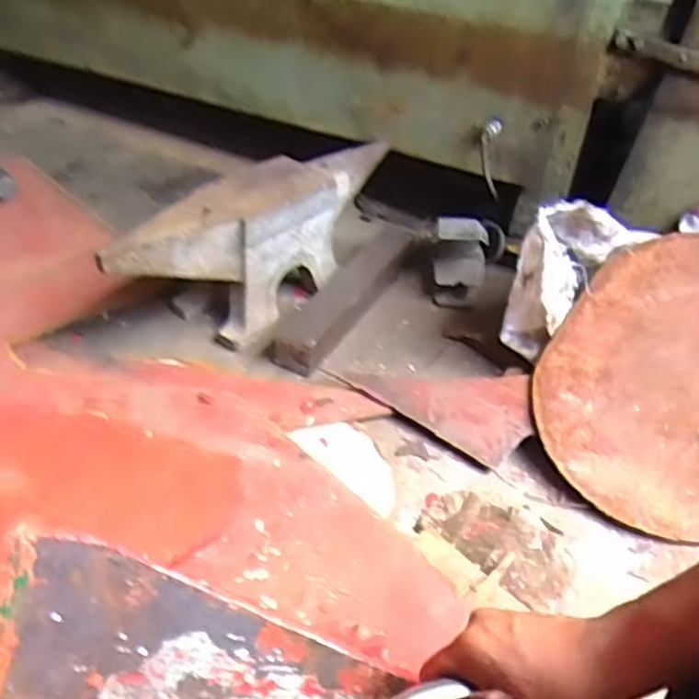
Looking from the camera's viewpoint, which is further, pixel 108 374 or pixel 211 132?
pixel 211 132

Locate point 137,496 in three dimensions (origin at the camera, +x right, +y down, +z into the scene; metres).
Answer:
(-0.176, 0.122, 0.569)

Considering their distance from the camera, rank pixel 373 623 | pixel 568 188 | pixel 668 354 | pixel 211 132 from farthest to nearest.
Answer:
pixel 211 132 → pixel 568 188 → pixel 668 354 → pixel 373 623

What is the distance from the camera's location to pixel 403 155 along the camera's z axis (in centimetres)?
141.5

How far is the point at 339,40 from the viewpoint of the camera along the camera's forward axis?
4.876 feet

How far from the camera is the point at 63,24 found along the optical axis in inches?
66.00

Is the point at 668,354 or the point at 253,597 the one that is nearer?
the point at 253,597

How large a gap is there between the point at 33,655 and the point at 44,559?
0.06m

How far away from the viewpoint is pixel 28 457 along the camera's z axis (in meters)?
0.43

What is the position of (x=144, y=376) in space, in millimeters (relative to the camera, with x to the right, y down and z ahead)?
(-312, 41, 1043)

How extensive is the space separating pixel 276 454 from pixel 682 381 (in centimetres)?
59.4

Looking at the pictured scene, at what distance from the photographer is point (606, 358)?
1028 mm

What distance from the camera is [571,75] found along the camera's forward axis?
1.28 meters

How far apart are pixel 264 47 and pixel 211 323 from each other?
0.74 meters

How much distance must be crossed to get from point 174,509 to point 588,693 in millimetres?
394

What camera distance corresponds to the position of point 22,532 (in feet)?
1.29

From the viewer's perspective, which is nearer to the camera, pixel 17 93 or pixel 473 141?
pixel 473 141

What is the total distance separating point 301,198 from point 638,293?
0.57 meters

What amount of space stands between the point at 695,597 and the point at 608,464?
58.9 cm

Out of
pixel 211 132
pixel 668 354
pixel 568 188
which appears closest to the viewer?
pixel 668 354

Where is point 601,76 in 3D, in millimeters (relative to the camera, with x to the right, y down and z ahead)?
(402, -436, 1094)

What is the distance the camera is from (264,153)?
5.226ft

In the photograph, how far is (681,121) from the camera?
107.4 cm
